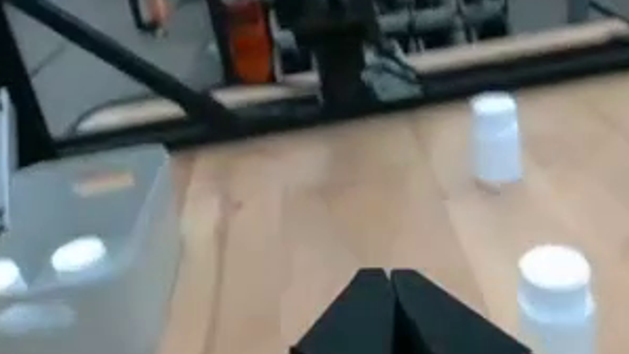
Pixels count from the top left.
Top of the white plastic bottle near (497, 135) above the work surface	7cm
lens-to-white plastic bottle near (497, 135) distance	58cm
